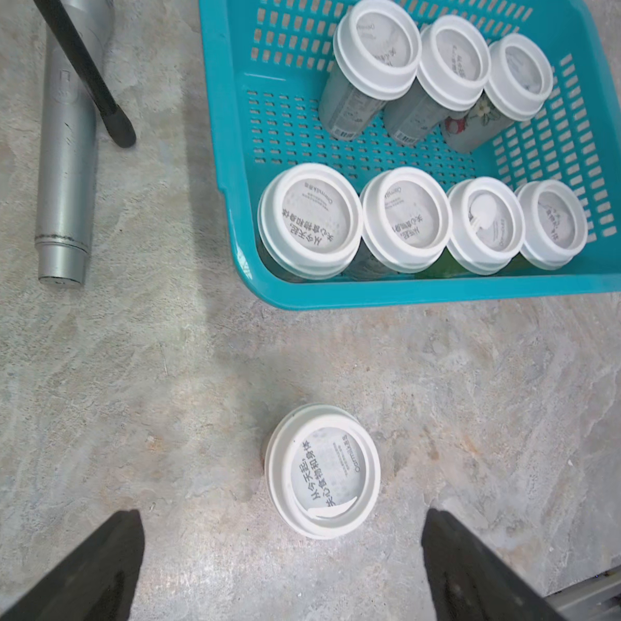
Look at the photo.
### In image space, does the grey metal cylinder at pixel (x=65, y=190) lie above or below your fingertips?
The grey metal cylinder at pixel (x=65, y=190) appears above the fingertips in the image.

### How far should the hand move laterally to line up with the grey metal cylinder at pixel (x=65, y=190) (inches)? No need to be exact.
About 6 inches to the left.

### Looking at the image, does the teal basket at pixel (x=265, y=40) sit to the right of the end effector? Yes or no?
no

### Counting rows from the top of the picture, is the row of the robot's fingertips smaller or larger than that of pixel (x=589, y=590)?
The row number is smaller for the robot's fingertips.

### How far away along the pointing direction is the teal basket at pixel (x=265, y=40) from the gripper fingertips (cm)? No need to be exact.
About 30 centimetres along the axis.

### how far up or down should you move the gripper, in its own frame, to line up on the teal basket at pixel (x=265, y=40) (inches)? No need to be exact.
It's 6 inches up.

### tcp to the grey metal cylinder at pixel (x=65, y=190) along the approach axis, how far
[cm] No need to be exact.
Still 18 centimetres.

